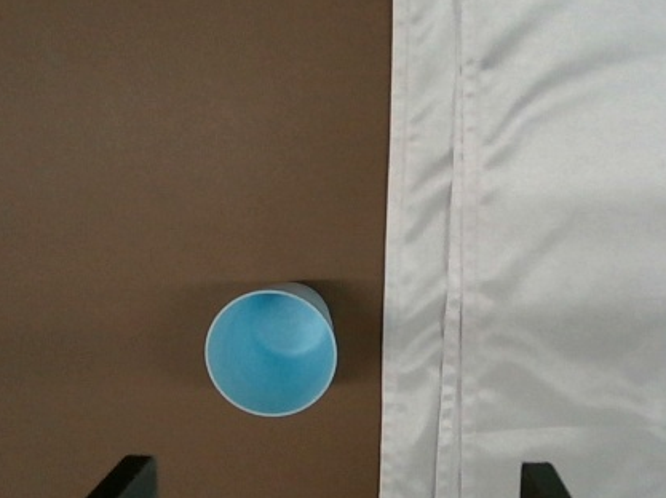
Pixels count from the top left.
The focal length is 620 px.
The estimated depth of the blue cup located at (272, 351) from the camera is 444 mm.
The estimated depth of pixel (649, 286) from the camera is 420 mm.
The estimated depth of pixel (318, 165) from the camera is 428 mm.
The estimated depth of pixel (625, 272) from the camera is 420 mm.
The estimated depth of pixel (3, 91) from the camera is 434 mm.
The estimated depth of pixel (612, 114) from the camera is 408 mm.
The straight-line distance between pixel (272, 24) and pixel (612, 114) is 237 mm.
